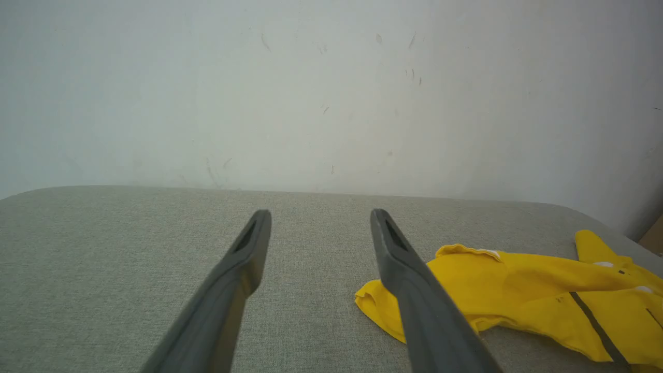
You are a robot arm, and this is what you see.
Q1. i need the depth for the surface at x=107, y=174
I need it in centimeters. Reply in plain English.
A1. The surface at x=107, y=174 is at a depth of 52.3cm.

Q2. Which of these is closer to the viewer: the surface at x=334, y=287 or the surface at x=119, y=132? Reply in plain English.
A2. Between the surface at x=334, y=287 and the surface at x=119, y=132, the lens is nearest to the surface at x=334, y=287.

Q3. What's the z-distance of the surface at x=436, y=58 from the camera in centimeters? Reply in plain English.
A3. The z-distance from the camera to the surface at x=436, y=58 is 49.2cm.

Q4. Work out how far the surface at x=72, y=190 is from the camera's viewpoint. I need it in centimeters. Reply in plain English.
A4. In this image, the depth of the surface at x=72, y=190 is roughly 39.1cm.

